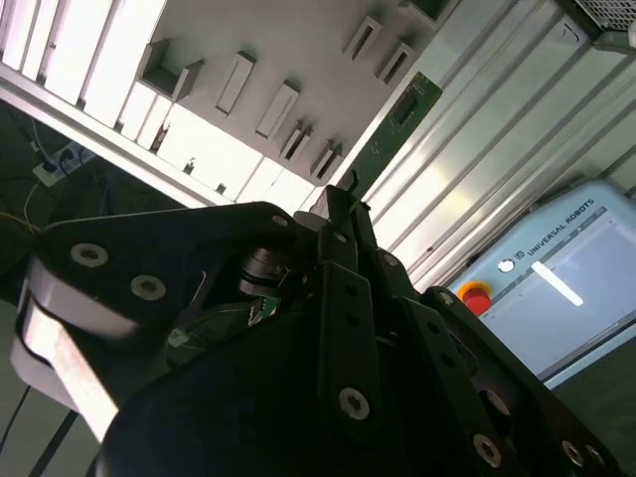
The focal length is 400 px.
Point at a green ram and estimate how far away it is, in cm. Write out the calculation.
Location: (397, 124)
Edges: (349, 190), (430, 82)
Size in pixels = √((430 − 349)² + (190 − 82)²) = 135 px
Physical size ≈ 5.3 cm
Depth = focal length × physical size ÷ size in pixels = 400 × 5.3 ÷ 135 = 15.7 cm
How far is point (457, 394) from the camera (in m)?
0.076
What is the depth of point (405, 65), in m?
0.332
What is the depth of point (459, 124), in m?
0.384
